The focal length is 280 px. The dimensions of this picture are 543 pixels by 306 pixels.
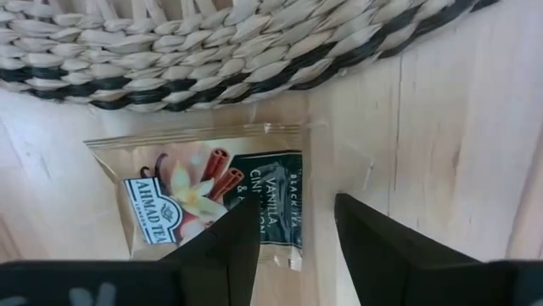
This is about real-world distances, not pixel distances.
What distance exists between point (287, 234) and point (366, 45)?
6.4cm

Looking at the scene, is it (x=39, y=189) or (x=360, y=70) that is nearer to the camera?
(x=360, y=70)

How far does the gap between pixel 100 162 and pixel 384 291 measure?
9.7 centimetres

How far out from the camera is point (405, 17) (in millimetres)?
67

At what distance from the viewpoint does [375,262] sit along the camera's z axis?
7.4cm

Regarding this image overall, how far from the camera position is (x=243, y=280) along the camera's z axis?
73 mm

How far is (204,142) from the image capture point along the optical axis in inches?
3.42

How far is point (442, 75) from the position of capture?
0.244 ft

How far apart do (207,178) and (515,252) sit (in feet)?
0.35

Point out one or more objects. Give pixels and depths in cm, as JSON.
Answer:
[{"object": "pale vanilla sachet", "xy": [204, 208], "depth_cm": 9.6}]

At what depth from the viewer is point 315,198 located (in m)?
0.09

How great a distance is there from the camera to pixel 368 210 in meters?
0.09

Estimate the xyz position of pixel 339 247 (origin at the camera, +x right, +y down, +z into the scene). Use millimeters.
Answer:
(24, 33, 98)

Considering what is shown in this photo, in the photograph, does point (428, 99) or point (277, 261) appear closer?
point (428, 99)

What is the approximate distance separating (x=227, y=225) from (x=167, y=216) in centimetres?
3.3

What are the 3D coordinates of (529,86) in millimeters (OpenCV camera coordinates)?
(69, -18, 73)

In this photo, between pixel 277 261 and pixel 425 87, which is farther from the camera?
pixel 277 261

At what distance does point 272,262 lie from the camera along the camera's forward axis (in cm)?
10.2
